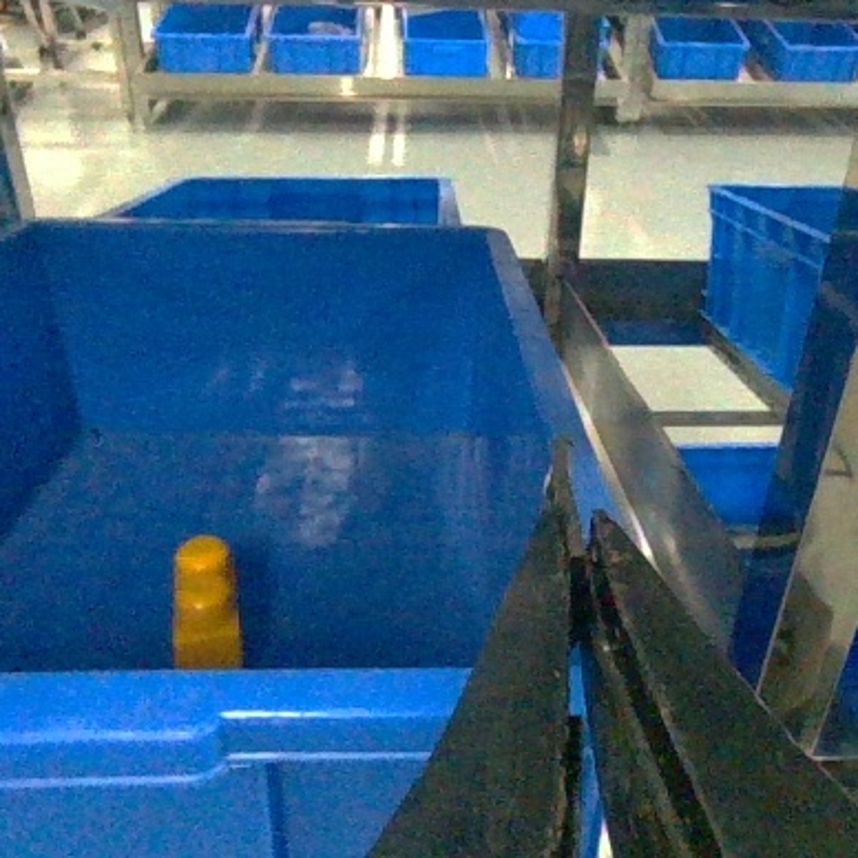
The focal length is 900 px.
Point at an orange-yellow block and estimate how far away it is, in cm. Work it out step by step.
Position in the image: (204, 602)
Endpoints: (175, 601), (235, 601)
Apparent span = 235 - 175 = 60 px
True span: about 2.8 cm
Distance = focal length * true span / apparent span = 900 * 2.8 / 60 = 42.0 cm
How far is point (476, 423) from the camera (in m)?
0.633
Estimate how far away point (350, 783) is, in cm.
22.6
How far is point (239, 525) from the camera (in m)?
0.591
